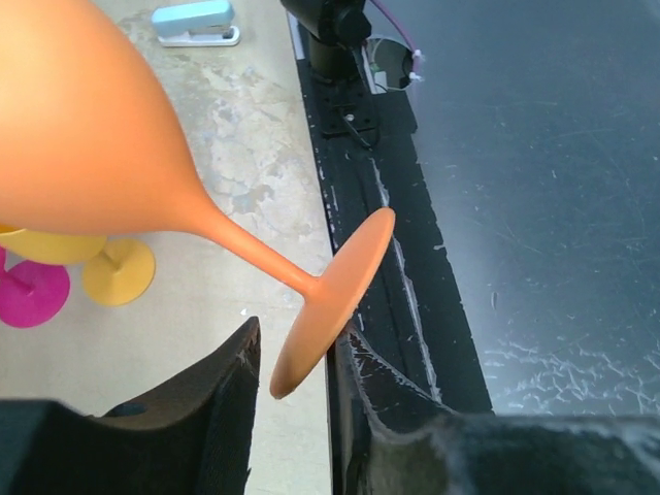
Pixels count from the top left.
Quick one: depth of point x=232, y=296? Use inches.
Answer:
17.4 inches
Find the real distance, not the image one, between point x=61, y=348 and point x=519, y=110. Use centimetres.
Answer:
56.2 centimetres
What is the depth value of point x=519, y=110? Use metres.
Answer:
0.533 metres
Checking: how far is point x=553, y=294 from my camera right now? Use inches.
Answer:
17.2 inches
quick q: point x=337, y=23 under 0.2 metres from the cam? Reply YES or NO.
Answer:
NO
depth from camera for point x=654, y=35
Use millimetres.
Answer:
588 millimetres
